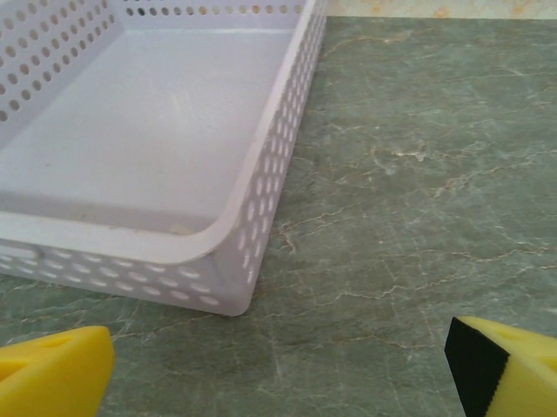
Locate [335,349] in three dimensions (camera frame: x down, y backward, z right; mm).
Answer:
(66, -160, 29)

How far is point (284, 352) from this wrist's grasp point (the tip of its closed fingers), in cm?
7.5

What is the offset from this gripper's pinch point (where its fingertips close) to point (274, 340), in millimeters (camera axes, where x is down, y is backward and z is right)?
(29, -72, -1)

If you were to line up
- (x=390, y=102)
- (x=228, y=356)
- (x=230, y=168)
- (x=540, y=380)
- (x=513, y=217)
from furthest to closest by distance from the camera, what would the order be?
1. (x=390, y=102)
2. (x=230, y=168)
3. (x=513, y=217)
4. (x=228, y=356)
5. (x=540, y=380)

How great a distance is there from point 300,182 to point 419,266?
0.09m

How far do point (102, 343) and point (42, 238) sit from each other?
47 mm

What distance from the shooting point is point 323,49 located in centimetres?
33.5

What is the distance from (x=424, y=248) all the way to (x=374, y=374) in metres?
0.07

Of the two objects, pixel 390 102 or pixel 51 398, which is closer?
pixel 51 398

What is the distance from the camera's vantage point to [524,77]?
27.6 centimetres

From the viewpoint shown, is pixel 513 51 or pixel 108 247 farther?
pixel 513 51

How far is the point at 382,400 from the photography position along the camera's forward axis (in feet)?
0.47

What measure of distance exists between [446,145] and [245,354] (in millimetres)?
190

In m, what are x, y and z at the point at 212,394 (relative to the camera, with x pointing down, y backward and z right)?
(0.083, -0.153, -0.028)

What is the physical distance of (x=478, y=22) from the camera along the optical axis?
34.2cm

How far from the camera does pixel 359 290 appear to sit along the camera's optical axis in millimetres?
176

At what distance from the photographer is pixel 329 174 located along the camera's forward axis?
229 millimetres

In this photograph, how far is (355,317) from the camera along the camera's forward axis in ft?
0.55

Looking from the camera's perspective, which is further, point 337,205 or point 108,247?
point 337,205

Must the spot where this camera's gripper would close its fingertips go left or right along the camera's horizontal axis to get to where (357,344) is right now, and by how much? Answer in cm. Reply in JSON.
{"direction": "right", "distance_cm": 3.8}

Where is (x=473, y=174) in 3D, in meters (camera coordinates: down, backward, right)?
(-0.023, -0.217, 0.128)

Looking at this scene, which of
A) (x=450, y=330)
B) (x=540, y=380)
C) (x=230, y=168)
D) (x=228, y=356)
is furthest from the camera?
(x=230, y=168)

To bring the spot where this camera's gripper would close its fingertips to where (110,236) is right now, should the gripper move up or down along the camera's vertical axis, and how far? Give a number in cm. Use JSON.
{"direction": "up", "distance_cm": 2.6}

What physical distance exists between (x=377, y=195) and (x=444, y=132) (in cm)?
8.0

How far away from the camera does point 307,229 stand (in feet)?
0.67

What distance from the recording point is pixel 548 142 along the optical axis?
0.23 meters

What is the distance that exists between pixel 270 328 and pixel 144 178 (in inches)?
5.48
